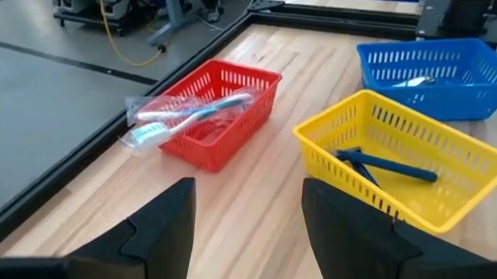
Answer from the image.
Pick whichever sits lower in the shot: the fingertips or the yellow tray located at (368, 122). The fingertips.
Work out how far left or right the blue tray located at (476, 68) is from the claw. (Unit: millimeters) 311 mm to the right.
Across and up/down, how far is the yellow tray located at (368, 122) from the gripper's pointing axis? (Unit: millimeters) 155 mm to the right; 57 mm down.
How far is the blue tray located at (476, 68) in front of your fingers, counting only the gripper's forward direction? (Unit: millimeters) 325 mm.
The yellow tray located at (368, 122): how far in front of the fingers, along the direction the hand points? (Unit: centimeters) 26.2 cm.
